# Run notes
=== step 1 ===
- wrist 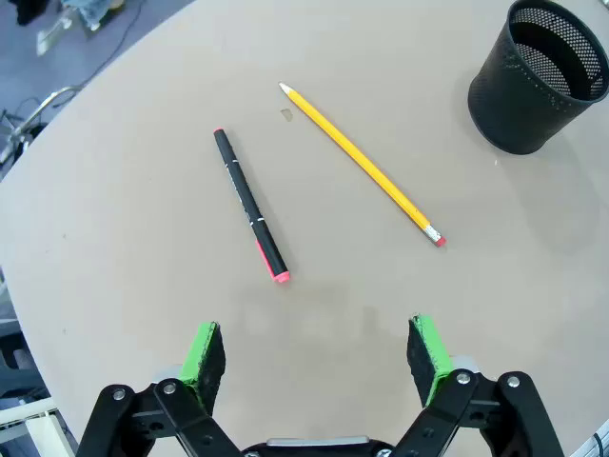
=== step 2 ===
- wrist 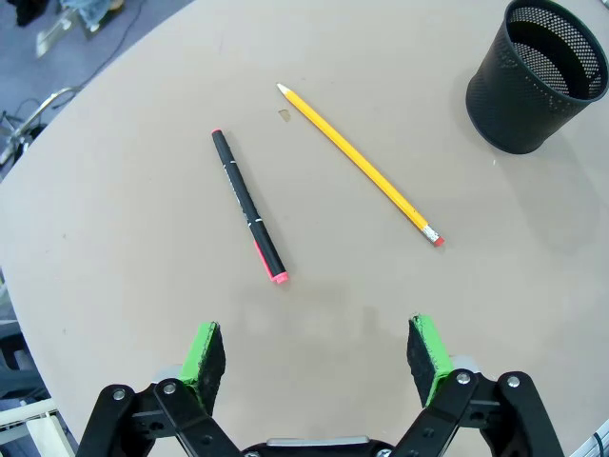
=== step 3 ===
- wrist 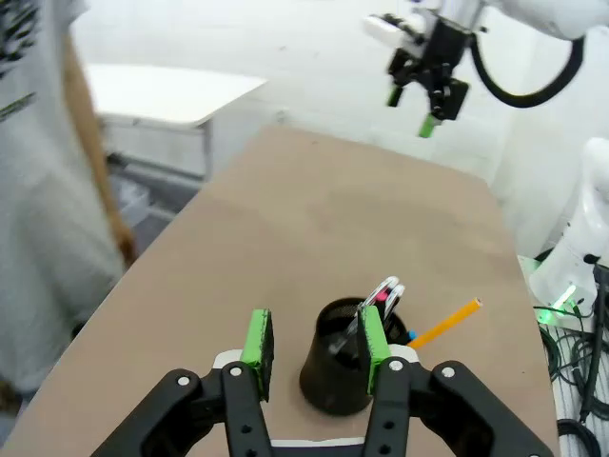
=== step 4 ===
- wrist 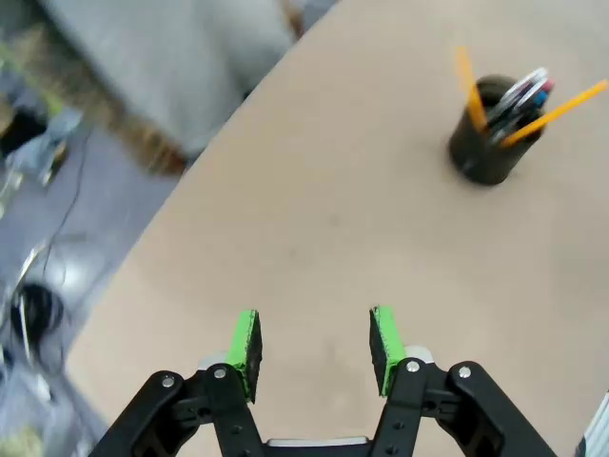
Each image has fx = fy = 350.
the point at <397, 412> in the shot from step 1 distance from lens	22.9 centimeters
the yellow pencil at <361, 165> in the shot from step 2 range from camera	25.1 centimeters
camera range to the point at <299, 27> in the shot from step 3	148.9 centimeters
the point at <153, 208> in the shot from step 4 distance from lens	143.8 centimeters
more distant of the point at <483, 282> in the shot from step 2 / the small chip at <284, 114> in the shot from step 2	the small chip at <284, 114> in the shot from step 2
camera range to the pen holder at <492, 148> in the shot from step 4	28.0 centimeters
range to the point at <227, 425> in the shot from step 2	24.7 centimeters
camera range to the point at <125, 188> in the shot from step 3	187.3 centimeters
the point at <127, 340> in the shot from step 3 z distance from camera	33.7 centimeters
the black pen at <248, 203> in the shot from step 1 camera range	25.5 centimeters
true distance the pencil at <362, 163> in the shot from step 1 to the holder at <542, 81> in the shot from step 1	14.2 centimeters
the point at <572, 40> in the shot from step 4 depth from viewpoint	40.2 centimeters
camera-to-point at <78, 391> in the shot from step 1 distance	26.8 centimeters
